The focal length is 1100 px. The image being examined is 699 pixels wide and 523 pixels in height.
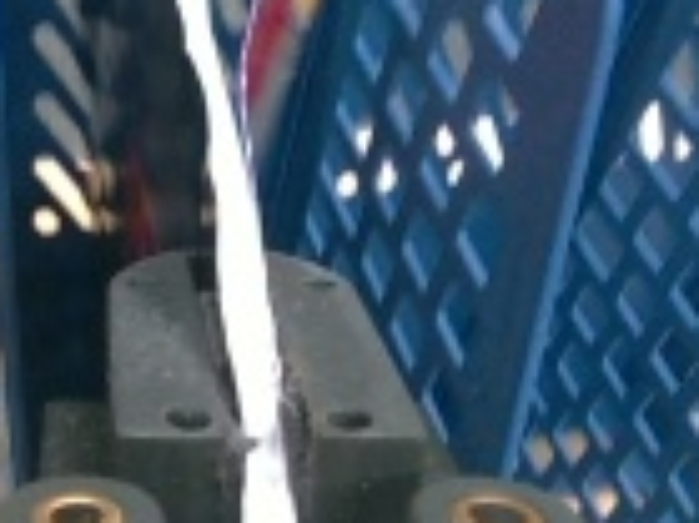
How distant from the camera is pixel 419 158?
0.212 m

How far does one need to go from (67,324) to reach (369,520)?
222 millimetres

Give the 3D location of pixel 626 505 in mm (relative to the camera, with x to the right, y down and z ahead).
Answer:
(71, 66, 313)

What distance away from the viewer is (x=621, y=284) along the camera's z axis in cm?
30.4

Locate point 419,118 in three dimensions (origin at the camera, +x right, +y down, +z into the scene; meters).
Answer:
(0.012, -0.027, 0.211)

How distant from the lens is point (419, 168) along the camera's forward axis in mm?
212

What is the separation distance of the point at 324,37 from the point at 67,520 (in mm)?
187

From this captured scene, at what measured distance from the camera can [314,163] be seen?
0.262 meters

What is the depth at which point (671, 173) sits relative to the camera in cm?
28.1

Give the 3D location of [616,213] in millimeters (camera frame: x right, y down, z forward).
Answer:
(66, -12, 303)

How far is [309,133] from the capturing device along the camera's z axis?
261mm

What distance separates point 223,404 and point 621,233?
0.229 meters

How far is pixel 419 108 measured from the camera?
0.211m

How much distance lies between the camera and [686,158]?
0.276 m

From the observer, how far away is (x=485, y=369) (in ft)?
0.653
